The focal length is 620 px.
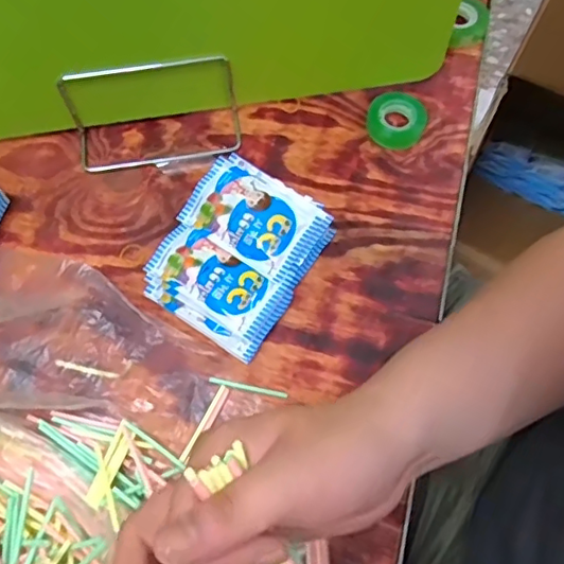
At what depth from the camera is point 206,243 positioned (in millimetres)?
499

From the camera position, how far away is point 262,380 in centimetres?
48.6

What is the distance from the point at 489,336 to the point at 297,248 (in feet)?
0.64

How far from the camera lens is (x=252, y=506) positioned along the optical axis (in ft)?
0.81

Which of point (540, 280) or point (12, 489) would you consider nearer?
point (540, 280)

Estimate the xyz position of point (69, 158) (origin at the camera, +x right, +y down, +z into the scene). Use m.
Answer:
(-0.197, -0.116, 0.558)

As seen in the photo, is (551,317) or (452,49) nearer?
(551,317)

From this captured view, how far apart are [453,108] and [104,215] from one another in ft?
1.10

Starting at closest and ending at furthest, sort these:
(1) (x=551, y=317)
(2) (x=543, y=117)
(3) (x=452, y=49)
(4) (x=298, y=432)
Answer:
1. (4) (x=298, y=432)
2. (1) (x=551, y=317)
3. (3) (x=452, y=49)
4. (2) (x=543, y=117)

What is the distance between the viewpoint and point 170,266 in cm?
48.7

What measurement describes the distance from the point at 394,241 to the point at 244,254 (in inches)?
5.15

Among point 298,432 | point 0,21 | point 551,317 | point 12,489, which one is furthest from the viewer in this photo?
point 0,21

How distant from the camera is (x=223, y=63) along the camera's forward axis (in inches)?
20.13

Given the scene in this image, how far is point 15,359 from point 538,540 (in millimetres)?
373

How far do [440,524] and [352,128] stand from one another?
0.34 m

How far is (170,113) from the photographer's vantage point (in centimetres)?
56.3

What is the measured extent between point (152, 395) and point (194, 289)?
8.6 cm

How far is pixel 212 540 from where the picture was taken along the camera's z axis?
0.24 meters

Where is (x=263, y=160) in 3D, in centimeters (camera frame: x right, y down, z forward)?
(-1.8, -11.2, 55.4)

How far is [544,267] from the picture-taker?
0.36 metres

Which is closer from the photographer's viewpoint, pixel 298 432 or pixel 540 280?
pixel 298 432

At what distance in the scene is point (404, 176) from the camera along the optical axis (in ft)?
1.80

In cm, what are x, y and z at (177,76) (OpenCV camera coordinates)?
(-9.1, -17.9, 51.9)
